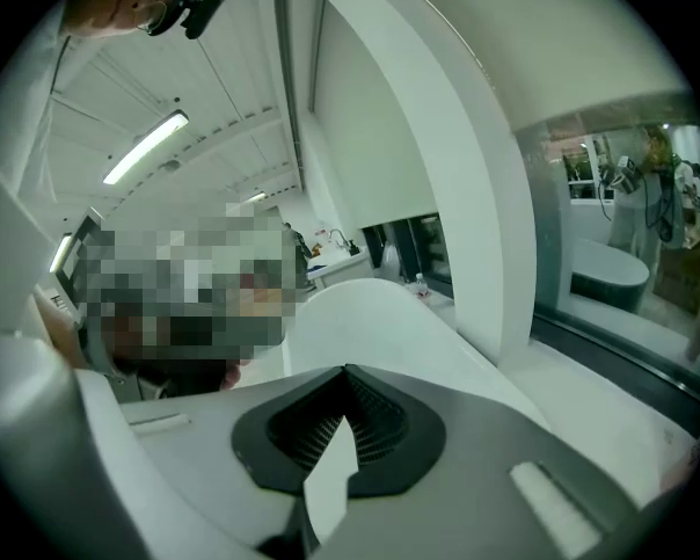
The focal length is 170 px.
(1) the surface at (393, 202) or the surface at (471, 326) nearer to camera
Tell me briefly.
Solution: The surface at (471, 326) is in front.
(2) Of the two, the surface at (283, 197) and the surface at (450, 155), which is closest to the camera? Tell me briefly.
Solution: The surface at (450, 155).
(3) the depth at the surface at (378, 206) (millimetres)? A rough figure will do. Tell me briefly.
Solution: Around 1248 millimeters.
